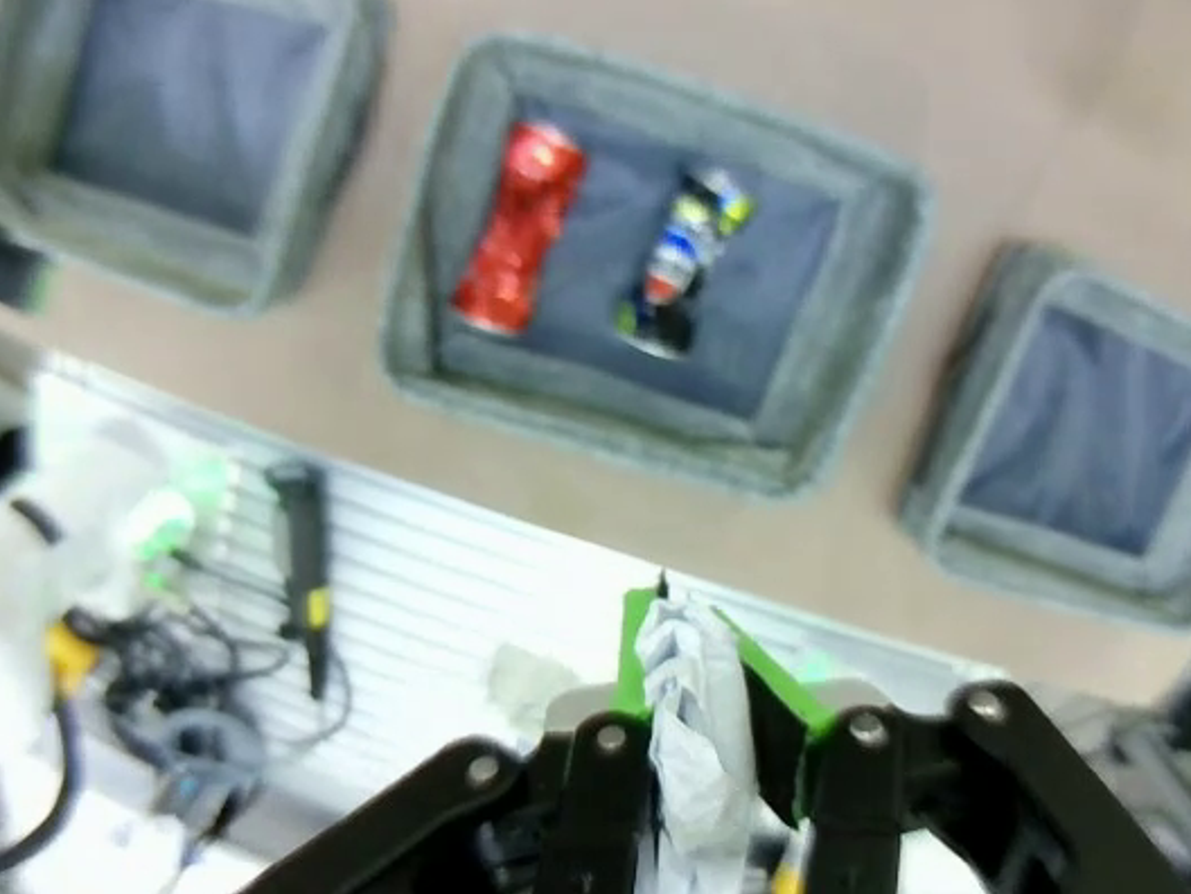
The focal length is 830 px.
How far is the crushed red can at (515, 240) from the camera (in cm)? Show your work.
Real size ≈ 12.5 cm
Edges: (485, 328), (556, 127)
Size in pixels = √((556 - 485)² + (328 - 127)²) = 213 px
Depth = focal length × real size / size in pixels = 830 × 12.5 / 213 = 48.7 cm
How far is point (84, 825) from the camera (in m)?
0.759
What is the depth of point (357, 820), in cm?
9.0
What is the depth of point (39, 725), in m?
0.436
